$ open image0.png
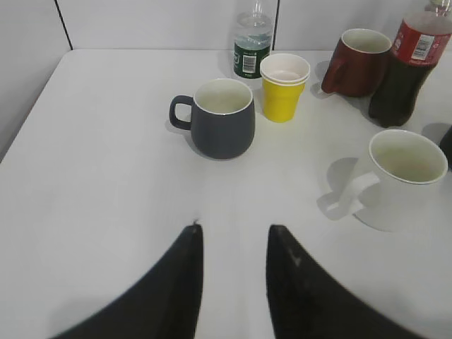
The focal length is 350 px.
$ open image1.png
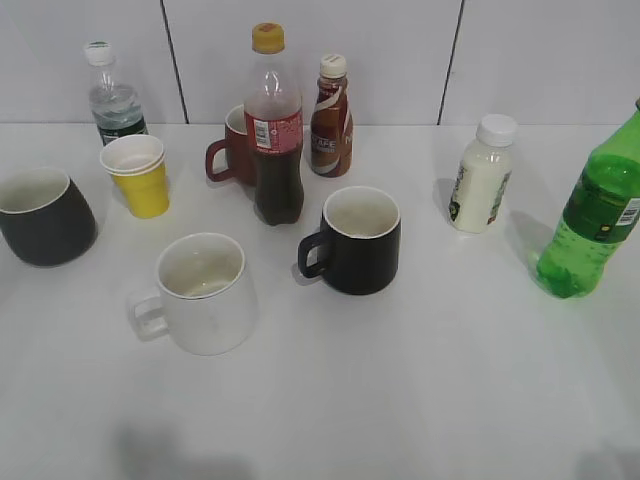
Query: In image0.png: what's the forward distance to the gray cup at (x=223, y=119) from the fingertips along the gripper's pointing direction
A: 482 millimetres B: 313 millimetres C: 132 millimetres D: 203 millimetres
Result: B: 313 millimetres
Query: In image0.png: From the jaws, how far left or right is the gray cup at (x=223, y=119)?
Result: 8 millimetres left
